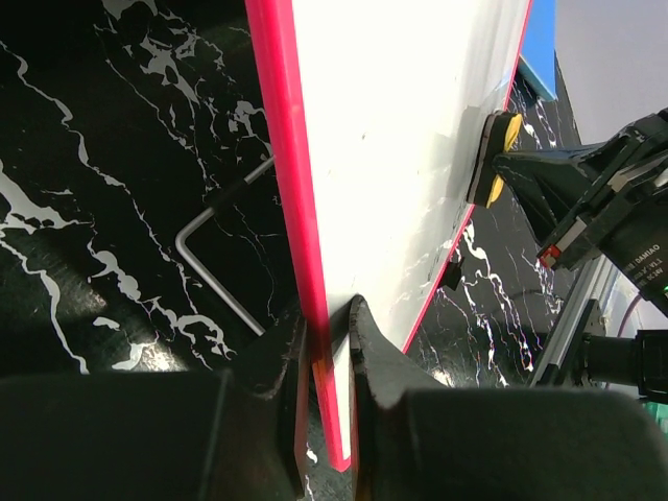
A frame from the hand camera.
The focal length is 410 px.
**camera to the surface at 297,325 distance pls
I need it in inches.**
4.6

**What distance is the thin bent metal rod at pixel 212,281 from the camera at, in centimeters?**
22.7

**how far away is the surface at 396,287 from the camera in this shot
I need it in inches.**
8.0

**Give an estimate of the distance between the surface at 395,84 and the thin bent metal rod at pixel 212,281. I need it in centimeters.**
14.6

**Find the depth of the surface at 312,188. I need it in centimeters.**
10.6

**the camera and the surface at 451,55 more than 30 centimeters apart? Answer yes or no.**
No.

